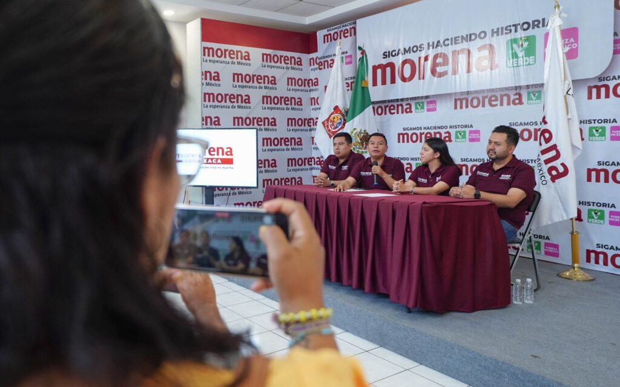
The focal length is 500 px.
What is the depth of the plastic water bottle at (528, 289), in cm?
312.3
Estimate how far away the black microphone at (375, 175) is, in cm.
468.0
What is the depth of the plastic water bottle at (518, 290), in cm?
317.2
